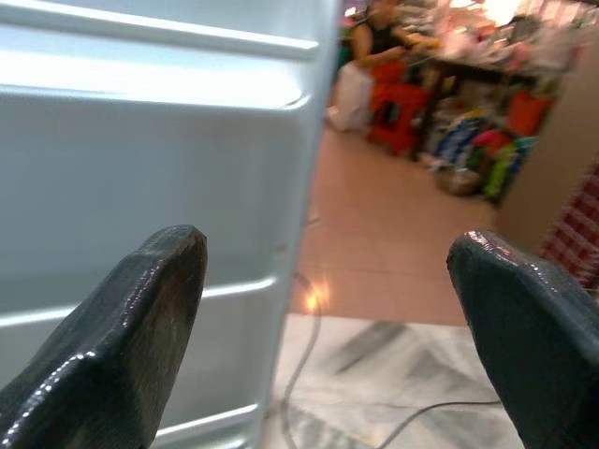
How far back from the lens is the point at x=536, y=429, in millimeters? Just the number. 71
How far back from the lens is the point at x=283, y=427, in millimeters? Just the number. 897
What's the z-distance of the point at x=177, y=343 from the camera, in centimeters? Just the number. 8.1
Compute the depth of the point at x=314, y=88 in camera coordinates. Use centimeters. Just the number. 30.5
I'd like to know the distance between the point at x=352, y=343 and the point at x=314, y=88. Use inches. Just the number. 38.4
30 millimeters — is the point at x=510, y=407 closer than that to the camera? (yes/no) No.
